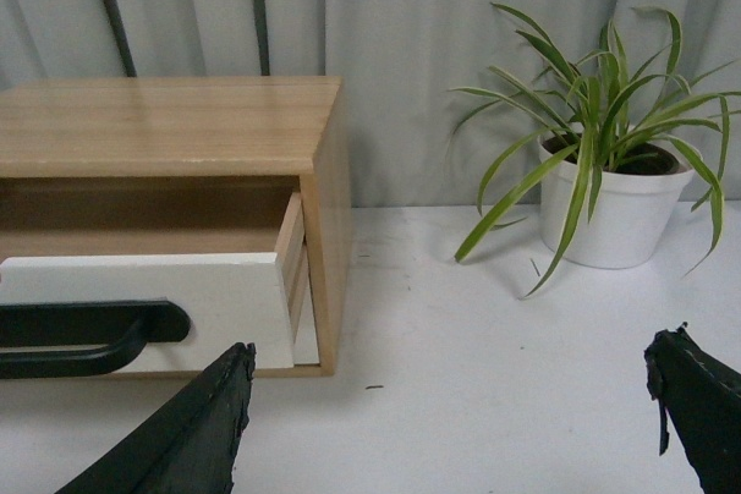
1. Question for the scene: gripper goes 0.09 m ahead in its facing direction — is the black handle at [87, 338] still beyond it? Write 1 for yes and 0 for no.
1
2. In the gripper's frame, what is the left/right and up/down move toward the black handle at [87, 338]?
Shift 17.5 cm to the left and 11.0 cm down.
